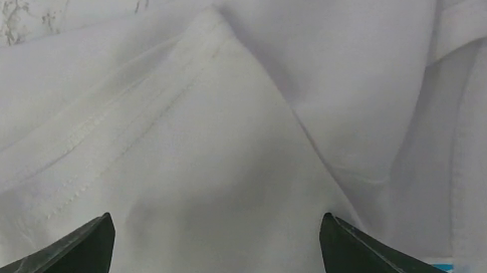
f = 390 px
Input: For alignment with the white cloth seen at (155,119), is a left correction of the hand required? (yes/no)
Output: Yes
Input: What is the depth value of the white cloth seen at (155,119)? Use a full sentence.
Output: From where the picture was taken, the white cloth seen at (155,119) is about 6.5 inches away.
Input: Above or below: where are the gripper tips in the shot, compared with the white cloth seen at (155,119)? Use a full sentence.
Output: In the shot, the gripper tips are below the white cloth seen at (155,119).
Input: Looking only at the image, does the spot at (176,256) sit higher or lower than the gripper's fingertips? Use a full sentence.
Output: In the image, the spot at (176,256) appears lower than the gripper's fingertips.
